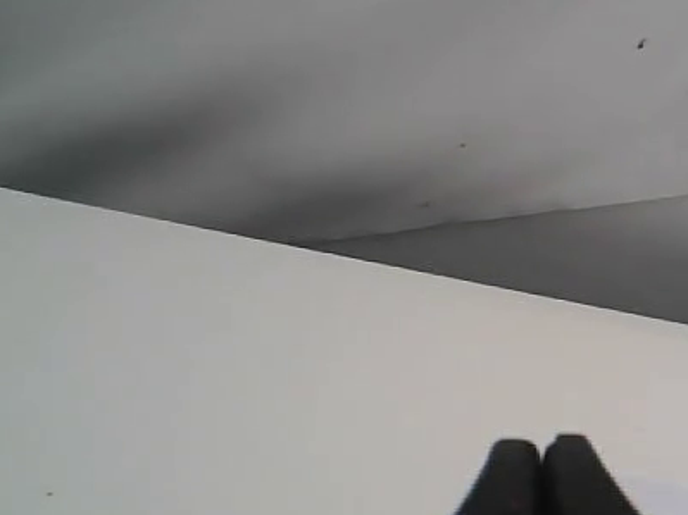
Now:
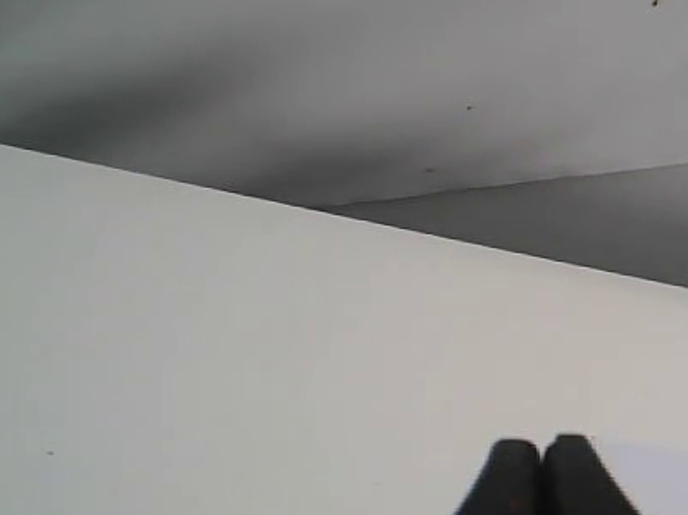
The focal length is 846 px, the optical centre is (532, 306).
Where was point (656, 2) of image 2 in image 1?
[641, 45]
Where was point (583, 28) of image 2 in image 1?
[572, 68]
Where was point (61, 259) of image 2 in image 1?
[60, 299]
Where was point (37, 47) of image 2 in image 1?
[36, 90]
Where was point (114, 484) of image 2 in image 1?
out of view
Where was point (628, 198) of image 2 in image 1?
[618, 232]
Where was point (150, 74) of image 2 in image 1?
[148, 116]
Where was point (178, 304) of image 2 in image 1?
[177, 342]
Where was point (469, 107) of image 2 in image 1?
[462, 145]
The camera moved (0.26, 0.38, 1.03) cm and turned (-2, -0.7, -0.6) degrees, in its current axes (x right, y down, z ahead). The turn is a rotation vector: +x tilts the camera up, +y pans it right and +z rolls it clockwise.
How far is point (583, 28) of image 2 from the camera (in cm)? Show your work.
Match in image 1: (572, 68)
Lens distortion: small
Without the rotation = (572, 68) rotated by (2, 0.7, 0.6) degrees = (586, 36)
Shift in y = 36 - 28 = 8 px, too small to triangulate
Depth by eye ≈ 70.5 cm
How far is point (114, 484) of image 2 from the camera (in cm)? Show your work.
Match in image 1: out of view, so can't triangulate
Depth by eye ≈ 43.6 cm
